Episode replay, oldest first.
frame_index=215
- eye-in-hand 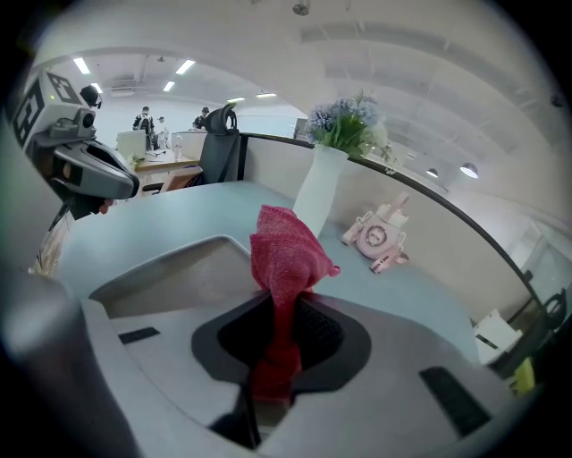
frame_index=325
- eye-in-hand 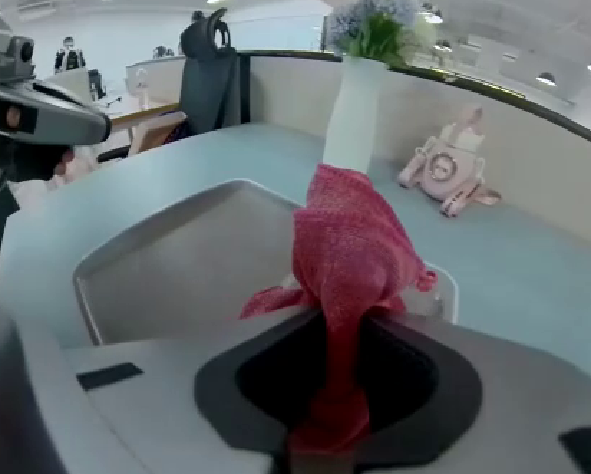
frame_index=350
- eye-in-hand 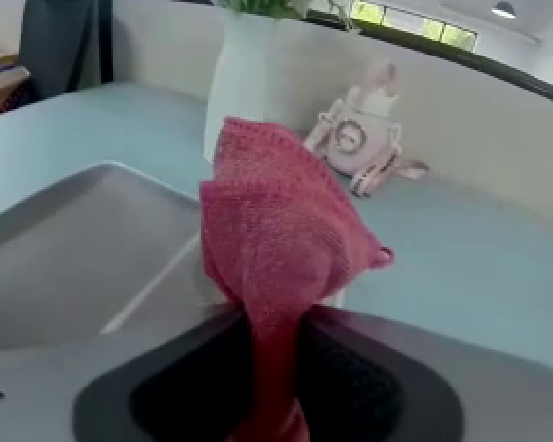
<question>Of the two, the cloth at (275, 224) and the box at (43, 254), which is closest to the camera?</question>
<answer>The cloth</answer>
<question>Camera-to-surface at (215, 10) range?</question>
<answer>54.0 centimeters</answer>
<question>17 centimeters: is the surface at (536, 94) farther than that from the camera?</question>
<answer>Yes</answer>
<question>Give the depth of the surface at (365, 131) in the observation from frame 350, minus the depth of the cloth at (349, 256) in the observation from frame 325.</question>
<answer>34.2 centimeters</answer>
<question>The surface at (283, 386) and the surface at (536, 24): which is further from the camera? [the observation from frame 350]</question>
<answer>The surface at (536, 24)</answer>
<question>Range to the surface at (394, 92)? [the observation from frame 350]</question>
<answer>42.4 centimeters</answer>
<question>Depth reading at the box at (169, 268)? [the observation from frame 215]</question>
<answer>11.6 centimeters</answer>
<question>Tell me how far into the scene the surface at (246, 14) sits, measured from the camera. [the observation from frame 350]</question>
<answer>31.3 centimeters</answer>
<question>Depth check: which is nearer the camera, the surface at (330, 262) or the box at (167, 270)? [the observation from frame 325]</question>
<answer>The surface at (330, 262)</answer>
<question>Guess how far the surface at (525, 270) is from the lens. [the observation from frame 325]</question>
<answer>23.8 centimeters</answer>
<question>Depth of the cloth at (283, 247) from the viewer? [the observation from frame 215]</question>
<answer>10.4 centimeters</answer>
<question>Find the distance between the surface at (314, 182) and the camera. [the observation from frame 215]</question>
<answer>29.2 centimeters</answer>
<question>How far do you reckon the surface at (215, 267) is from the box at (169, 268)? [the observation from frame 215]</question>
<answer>5.3 centimeters</answer>
